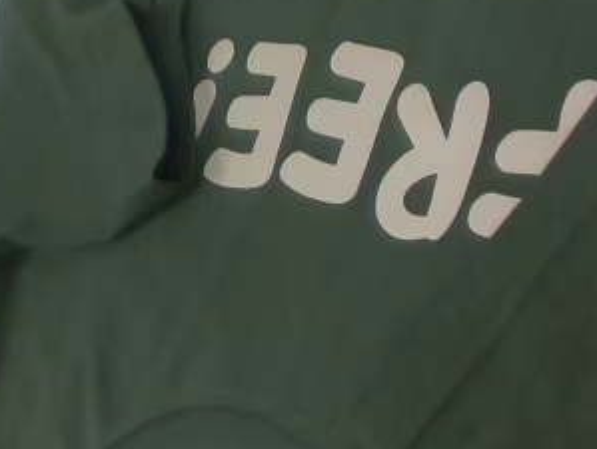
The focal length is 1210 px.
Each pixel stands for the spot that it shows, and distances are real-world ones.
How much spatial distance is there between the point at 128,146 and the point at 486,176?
0.495 feet

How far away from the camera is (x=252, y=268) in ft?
1.346

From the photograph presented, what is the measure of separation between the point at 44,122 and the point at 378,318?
0.634 ft

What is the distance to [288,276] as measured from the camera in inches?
15.67

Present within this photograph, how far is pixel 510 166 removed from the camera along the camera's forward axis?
35.3cm

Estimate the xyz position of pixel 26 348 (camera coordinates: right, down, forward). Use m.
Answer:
(-0.109, 0.050, 0.479)

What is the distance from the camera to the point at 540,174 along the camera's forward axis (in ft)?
1.137

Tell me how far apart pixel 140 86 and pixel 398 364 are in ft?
0.521

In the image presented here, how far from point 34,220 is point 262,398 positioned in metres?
0.142

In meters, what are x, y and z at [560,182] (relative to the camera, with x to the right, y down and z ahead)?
(0.072, -0.012, 0.341)

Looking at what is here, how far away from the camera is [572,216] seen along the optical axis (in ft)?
1.102

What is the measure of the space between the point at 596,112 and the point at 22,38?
269mm

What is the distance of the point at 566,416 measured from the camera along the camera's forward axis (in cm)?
32.1

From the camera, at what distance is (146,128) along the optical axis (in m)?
0.445

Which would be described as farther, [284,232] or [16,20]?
[16,20]

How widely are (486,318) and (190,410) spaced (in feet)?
0.383

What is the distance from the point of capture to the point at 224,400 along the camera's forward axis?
40.1cm

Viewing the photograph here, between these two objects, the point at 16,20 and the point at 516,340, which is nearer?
the point at 516,340

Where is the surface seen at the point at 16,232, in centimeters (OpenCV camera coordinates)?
(-11.4, 0.3, 48.4)

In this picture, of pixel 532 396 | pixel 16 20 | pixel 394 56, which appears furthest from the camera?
pixel 16 20

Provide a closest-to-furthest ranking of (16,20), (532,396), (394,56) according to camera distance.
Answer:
(532,396) < (394,56) < (16,20)

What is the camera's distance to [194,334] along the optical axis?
41.9 cm

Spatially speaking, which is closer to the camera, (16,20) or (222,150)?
(222,150)
